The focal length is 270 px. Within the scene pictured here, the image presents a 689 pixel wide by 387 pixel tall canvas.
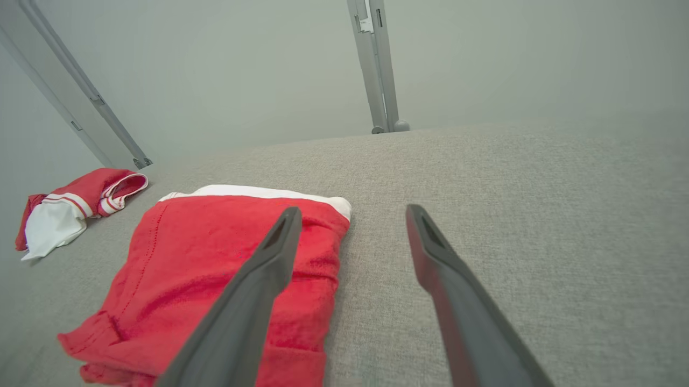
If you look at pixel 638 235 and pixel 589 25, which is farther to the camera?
pixel 589 25

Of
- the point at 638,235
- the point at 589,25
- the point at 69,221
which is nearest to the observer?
the point at 638,235

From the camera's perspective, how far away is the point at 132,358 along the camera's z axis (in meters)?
0.138

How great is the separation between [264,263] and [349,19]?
2.168 ft

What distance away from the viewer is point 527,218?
204 mm

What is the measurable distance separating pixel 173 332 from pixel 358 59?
2.137 feet

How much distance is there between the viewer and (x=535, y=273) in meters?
0.170

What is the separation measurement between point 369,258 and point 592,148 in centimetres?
25.1

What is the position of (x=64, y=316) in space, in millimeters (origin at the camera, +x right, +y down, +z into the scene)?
(-290, 129, 258)

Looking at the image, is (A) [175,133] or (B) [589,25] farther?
(A) [175,133]

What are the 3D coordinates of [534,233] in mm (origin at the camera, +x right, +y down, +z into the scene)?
(141, 30, 193)

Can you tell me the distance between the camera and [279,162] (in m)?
0.398

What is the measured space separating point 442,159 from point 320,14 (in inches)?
20.10

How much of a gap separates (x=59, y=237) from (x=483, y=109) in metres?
0.858

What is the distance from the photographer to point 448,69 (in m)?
0.606

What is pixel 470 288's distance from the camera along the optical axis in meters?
0.070

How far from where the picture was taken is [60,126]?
83.5 cm

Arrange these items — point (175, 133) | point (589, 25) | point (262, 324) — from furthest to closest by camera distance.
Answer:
point (175, 133), point (589, 25), point (262, 324)

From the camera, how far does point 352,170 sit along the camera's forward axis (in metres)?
0.322

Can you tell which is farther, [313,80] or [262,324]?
[313,80]

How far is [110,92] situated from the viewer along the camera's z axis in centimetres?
92.3

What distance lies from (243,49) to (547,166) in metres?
0.742

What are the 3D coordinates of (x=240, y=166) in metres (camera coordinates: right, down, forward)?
(-0.164, -0.040, 0.419)
